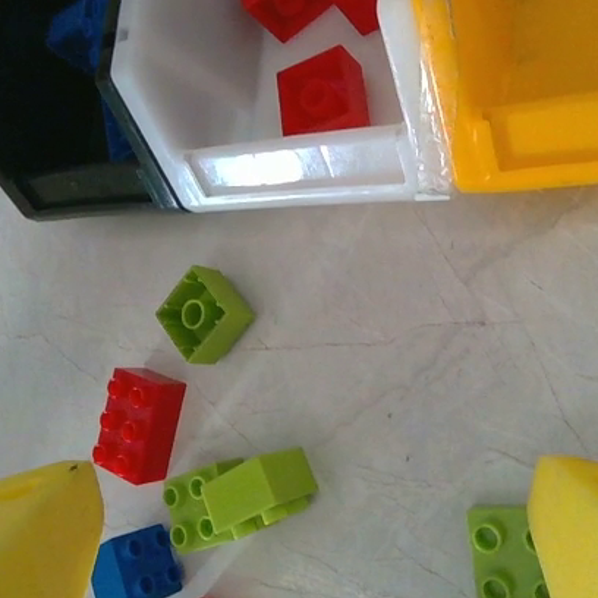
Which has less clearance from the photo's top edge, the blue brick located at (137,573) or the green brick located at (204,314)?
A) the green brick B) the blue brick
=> A
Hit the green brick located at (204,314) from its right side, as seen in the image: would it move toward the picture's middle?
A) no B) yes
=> A
